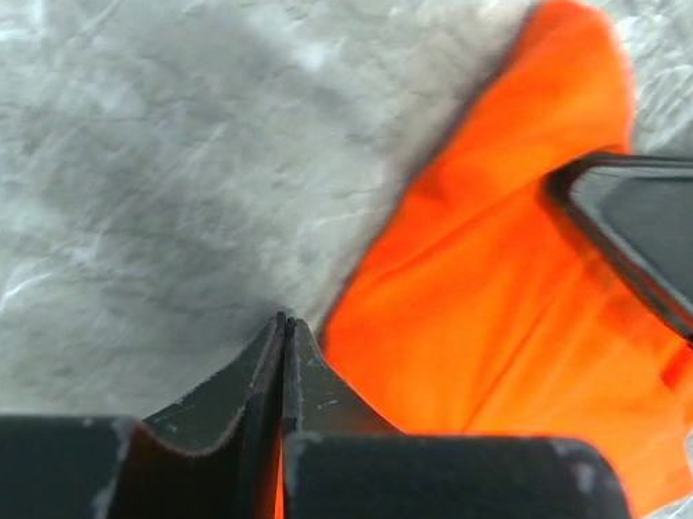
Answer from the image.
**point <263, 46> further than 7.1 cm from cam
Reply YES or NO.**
YES

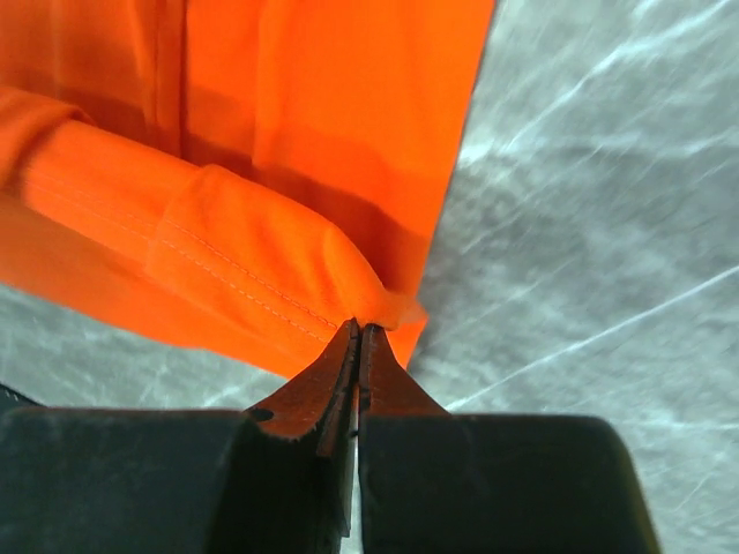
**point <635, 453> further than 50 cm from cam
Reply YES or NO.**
NO

